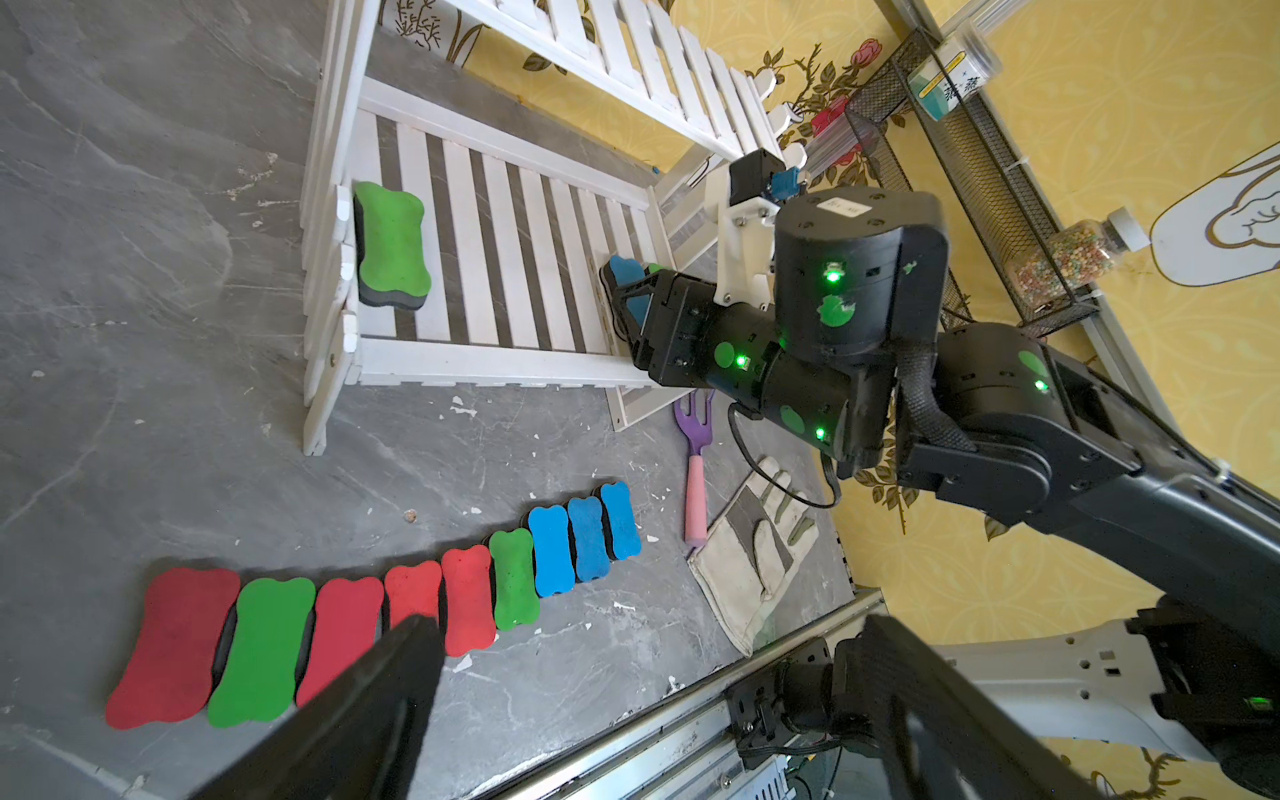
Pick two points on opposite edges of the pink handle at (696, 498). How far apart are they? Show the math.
Real span: about 10.5 cm
Edges: (696, 455), (696, 547)
Span in pixels = 547 - 455 = 92 px
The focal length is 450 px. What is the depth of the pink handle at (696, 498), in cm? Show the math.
Distance = focal length * real span / span in pixels = 450 * 10.5 / 92 = 51.4 cm
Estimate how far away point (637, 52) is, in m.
0.272
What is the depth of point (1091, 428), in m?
0.190
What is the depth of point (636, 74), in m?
0.263
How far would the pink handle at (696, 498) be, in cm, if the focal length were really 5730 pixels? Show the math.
Distance = focal length * real span / span in pixels = 5730 * 10.5 / 92 = 654.0 cm
